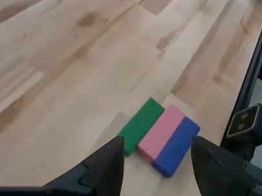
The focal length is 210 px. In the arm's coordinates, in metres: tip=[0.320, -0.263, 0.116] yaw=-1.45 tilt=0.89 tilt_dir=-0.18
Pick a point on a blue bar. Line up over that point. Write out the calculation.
Blue bar: at (176, 148)
Where the gripper would land: (109, 184)
Error right in the picture ≈ 0.074 m
Error up in the picture ≈ 0.041 m
Picture right, in the arm's axes = (cos(yaw), sin(yaw)) = (cos(-1.45), sin(-1.45)) = (0.121, -0.993)
Picture up, in the arm's axes = (-sin(yaw), cos(yaw)) = (0.993, 0.121)
Move = error right × picture right + error up × picture up = 0.074 × (0.121, -0.993) + 0.041 × (0.993, 0.121) = (0.050, -0.069) m
New position = tip + move = (0.320, -0.263) + (0.050, -0.069) = (0.370, -0.332) m
Distance to move = √(0.050² + (-0.069)²) = 0.085 m
Lined up before the move (within 0.02 m)? 0.085 ≥ 0.02, so no
